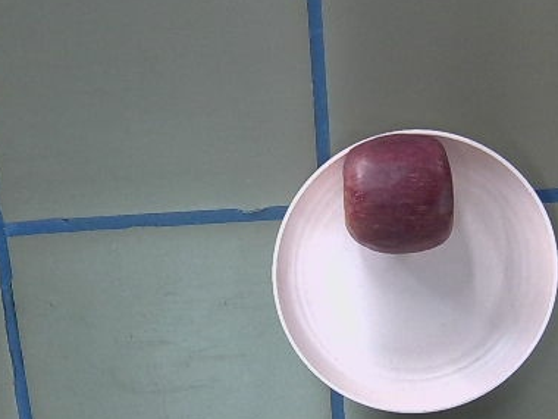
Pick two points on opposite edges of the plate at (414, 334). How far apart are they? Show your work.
Real size ≈ 19.6 cm
Opposite edges: (280, 323), (549, 222)
Size in the image = √((549 − 280)² + (323 − 222)²) = 287 px
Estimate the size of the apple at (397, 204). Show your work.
Real size ≈ 7.3 cm
Opposite edges: (395, 134), (400, 253)
Size in the image = √((400 − 395)² + (253 − 134)²) = 119 px
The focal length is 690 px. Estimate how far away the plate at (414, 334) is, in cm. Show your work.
Depth = focal length × real size / size in the image = 690 × 19.6 / 287 = 47.1 cm
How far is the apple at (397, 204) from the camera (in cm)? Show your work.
Depth = focal length × real size / size in the image = 690 × 7.3 / 119 = 42.3 cm
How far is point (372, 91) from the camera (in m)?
0.475
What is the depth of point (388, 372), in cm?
50.5
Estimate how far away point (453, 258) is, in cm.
49.3
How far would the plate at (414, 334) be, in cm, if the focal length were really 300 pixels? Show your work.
Depth = focal length × real size / size in the image = 300 × 19.6 / 287 = 20.5 cm
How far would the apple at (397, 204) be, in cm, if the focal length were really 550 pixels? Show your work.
Depth = focal length × real size / size in the image = 550 × 7.3 / 119 = 33.7 cm
